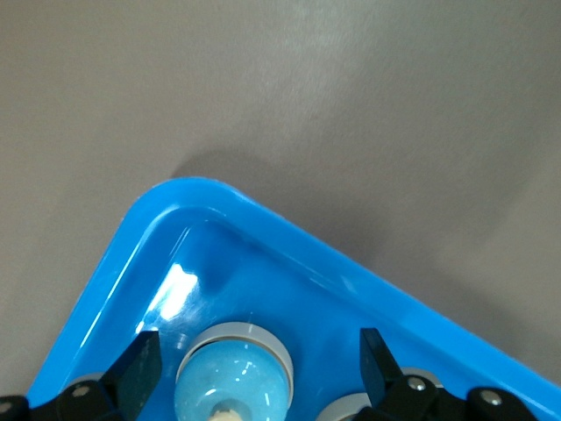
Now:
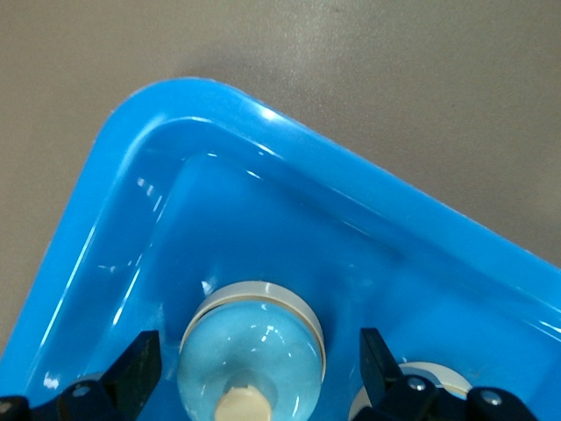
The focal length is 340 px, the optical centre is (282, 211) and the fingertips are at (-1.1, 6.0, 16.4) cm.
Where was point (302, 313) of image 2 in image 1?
[276, 351]
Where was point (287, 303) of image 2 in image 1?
[265, 344]
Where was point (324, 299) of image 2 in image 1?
[295, 338]
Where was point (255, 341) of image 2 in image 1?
[237, 374]
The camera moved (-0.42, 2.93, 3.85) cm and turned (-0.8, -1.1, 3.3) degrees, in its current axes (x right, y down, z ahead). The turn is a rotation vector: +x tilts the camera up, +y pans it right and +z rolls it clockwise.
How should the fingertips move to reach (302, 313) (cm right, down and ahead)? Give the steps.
Match in image 1: (276, 351)
Lens distortion: small
With the camera's turn undone = (276, 351) rotated by (0.8, 1.1, -3.3) degrees = (290, 345)
Parallax in y = 345 - 313 = 32 px
Pixels from centre = 345 - 211 = 134 px
Depth = (focal length * move down - pixels from centre * move ahead) / parallax = (340 * 2.93 - 134 * 3.85) / 32 = (996.2 - 515.9) / 32 = 480.3 / 32 = 15.0 cm
Right of the camera = (x - centre x) * depth / focal length = (302 - 282) * 15.0 / 340 = 0.9 cm
Down from the camera = (y - centre y) * depth / focal length = (313 - 211) * 15.0 / 340 = 4.5 cm
Offset = (right, down, depth) - fingertips = (0.9, 4.5, 15.0) - (-1.1, 6.0, 16.4) = (2.0, -1.5, -1.4) cm
Between the fingers? maybe
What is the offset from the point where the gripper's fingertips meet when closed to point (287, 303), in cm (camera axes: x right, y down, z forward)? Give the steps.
Match in image 1: (265, 344)
Lens distortion: small
With the camera's turn undone = (265, 344) rotated by (0.8, 1.1, -3.3) degrees = (279, 339)
Parallax in y = 339 - 303 = 36 px
Pixels from centre = 339 - 211 = 128 px
Depth = (focal length * move down - pixels from centre * move ahead) / parallax = (340 * 2.93 - 128 * 3.85) / 36 = (996.2 - 492.8) / 36 = 503.4 / 36 = 14.0 cm
Right of the camera = (x - centre x) * depth / focal length = (287 - 282) * 14.0 / 340 = 0.2 cm
Down from the camera = (y - centre y) * depth / focal length = (303 - 211) * 14.0 / 340 = 3.8 cm
Offset = (right, down, depth) - fingertips = (0.2, 3.8, 14.0) - (-1.1, 6.0, 16.4) = (1.3, -2.2, -2.4) cm
Between the fingers? no
